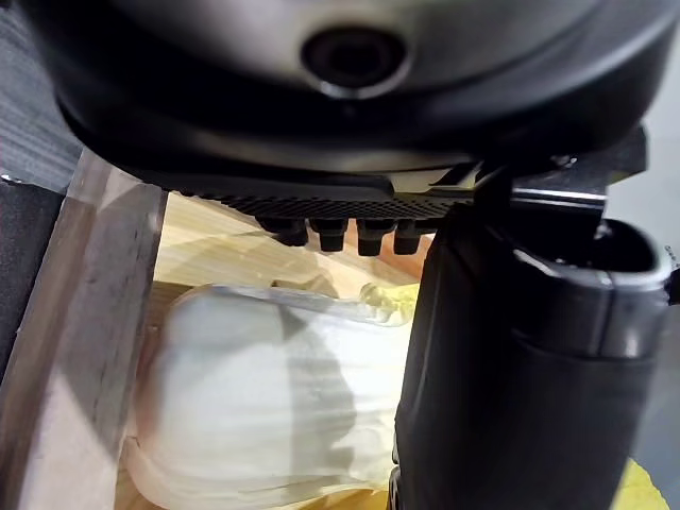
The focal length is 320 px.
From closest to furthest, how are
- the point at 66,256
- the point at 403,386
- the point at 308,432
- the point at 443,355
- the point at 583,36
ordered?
1. the point at 583,36
2. the point at 443,355
3. the point at 403,386
4. the point at 66,256
5. the point at 308,432

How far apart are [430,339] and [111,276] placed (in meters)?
0.102

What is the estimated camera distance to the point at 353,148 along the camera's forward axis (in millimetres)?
49

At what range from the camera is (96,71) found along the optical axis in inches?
1.61

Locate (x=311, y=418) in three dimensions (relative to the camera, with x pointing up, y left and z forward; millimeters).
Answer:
(-66, 19, 143)

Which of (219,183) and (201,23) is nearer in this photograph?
(201,23)

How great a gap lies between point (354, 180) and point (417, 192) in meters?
0.015

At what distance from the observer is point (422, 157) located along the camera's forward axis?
0.165 feet

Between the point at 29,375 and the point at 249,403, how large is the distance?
6.9cm

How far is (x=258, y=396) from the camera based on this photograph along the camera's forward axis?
0.436 feet

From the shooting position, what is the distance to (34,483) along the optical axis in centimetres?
9.6

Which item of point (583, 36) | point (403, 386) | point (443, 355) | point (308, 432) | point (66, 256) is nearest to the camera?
point (583, 36)

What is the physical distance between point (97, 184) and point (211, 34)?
103 mm

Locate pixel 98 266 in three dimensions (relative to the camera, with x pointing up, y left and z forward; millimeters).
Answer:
(2, 81, 100)

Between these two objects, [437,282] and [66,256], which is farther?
[66,256]

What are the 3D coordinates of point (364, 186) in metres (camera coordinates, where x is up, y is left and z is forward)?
(0.017, -0.002, 0.063)

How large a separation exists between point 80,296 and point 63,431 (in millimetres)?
47

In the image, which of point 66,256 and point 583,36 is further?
point 66,256

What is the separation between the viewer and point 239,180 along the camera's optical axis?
0.060 meters

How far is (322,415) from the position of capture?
145 millimetres

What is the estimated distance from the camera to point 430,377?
60 millimetres

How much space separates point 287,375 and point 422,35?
0.132 meters

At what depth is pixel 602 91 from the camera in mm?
41
